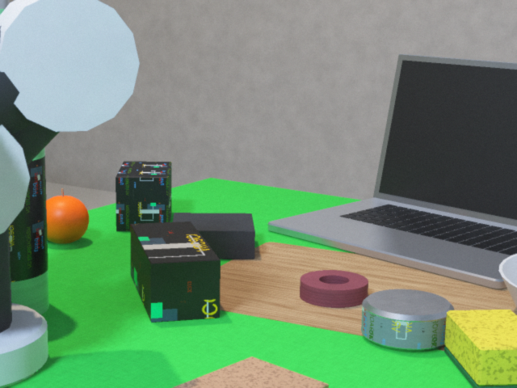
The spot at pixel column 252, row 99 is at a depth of four hundred twenty-two centimetres.
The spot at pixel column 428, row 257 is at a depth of one hundred fifteen centimetres.
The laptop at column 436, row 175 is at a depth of one hundred thirty-nine centimetres.
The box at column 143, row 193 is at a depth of one hundred twenty-eight centimetres.
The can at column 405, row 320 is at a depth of eighty-seven centimetres.
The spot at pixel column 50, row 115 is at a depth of seventy-six centimetres.
